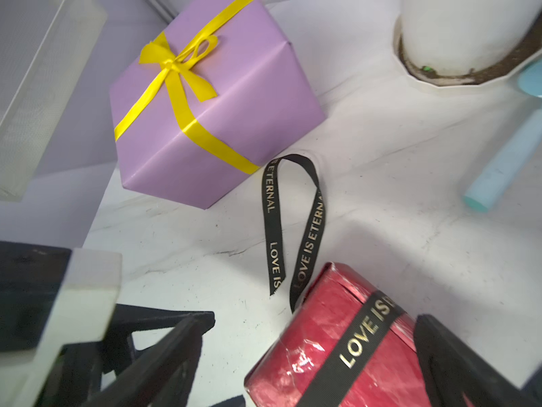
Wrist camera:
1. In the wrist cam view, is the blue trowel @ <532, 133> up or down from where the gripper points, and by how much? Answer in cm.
up by 4.4 cm
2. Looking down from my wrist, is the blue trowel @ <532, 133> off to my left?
no
